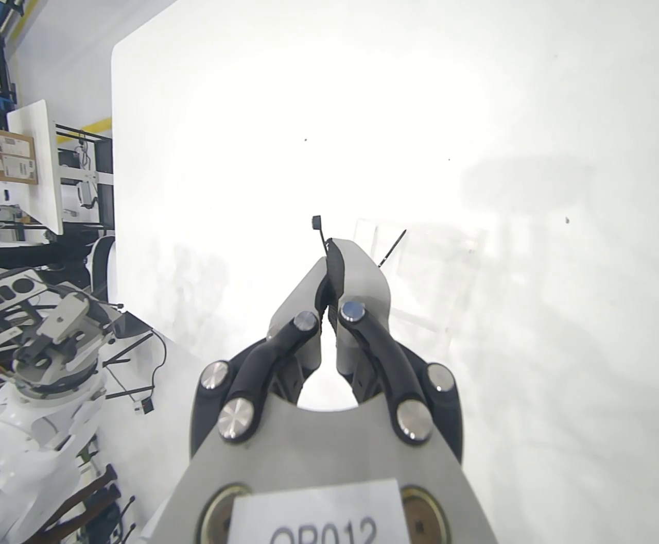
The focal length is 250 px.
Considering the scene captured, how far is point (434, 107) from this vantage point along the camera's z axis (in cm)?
19.7

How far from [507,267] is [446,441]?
169 mm

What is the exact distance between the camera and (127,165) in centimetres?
48.5

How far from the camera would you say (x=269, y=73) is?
10.94 inches

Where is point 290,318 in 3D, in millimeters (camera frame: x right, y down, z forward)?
(-17, 22, 88)

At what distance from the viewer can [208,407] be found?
0.207ft

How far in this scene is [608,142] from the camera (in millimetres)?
150

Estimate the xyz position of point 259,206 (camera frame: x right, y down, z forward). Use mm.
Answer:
(-99, -71, 307)

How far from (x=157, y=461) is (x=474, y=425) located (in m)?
3.402

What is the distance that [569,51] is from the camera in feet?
0.504

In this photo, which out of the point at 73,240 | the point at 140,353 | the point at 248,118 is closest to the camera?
the point at 248,118

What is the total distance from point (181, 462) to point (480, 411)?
289.8cm

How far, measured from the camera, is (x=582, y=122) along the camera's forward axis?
0.155 metres

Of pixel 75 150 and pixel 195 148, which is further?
pixel 75 150

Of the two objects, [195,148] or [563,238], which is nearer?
[563,238]

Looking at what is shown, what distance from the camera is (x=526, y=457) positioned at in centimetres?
18.4
